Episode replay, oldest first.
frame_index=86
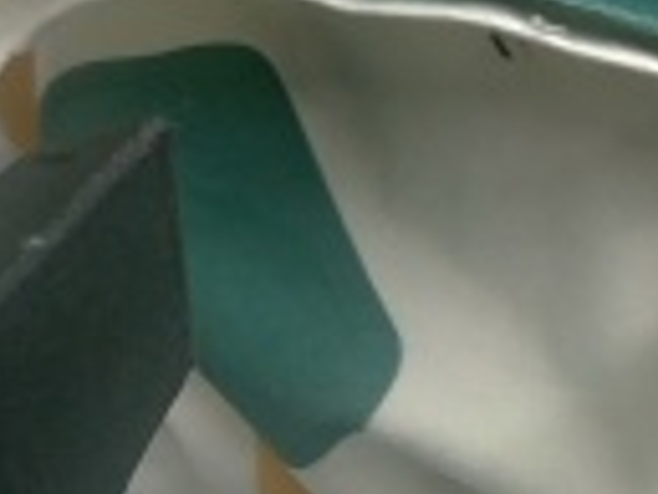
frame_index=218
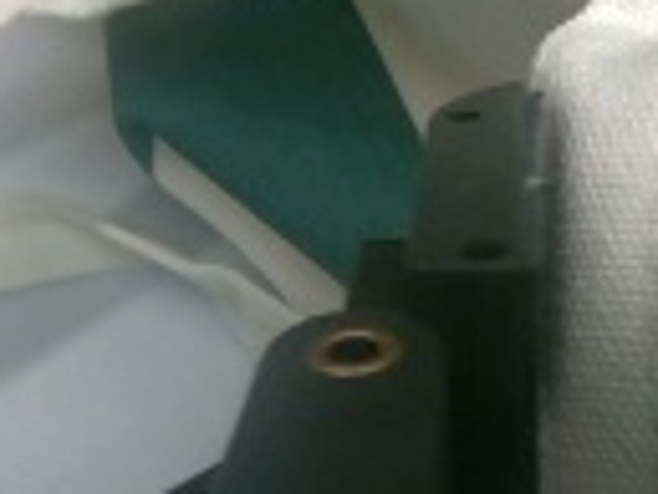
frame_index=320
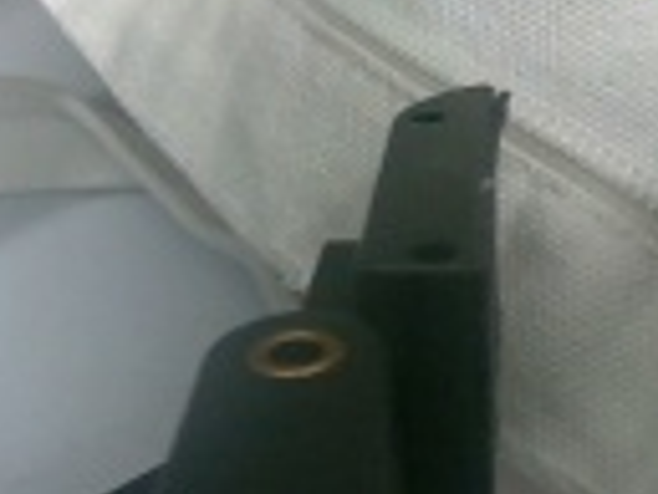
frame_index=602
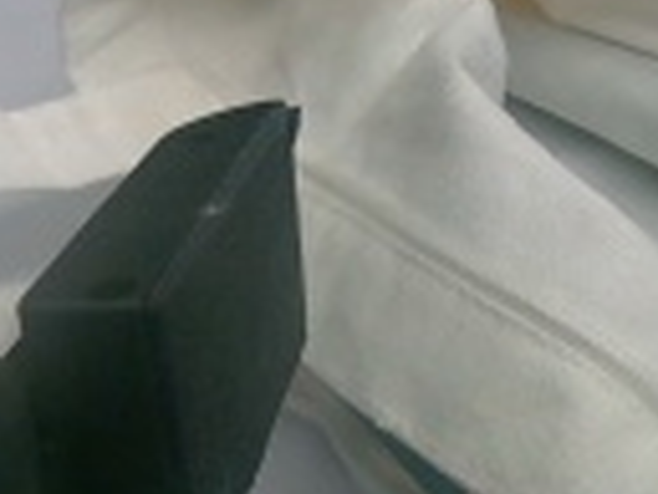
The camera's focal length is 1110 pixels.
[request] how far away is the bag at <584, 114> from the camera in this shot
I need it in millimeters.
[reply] ~333 millimeters.
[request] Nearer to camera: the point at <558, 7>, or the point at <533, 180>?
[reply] The point at <533, 180>.
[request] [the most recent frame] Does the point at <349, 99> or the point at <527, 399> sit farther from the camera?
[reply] The point at <349, 99>.
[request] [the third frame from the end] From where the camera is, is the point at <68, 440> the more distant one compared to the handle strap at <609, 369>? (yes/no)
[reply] Yes.
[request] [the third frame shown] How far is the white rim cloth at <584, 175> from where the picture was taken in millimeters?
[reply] ~98 millimeters.
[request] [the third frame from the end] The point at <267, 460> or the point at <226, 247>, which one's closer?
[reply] The point at <267, 460>.
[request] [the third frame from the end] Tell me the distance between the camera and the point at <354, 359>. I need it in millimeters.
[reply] ~80 millimeters.
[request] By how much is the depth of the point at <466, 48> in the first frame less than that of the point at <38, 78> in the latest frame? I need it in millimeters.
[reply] 155 millimeters.
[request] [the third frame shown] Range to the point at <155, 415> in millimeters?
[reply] ~210 millimeters.
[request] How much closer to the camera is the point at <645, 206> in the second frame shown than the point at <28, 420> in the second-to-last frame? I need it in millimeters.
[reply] 113 millimeters.
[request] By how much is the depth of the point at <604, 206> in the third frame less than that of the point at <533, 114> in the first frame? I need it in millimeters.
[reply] 102 millimeters.
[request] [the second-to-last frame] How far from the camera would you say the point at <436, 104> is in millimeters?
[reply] ~103 millimeters.
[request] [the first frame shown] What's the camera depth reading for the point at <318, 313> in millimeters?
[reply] ~207 millimeters.
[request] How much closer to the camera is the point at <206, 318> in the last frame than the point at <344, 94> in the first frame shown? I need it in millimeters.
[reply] 149 millimeters.
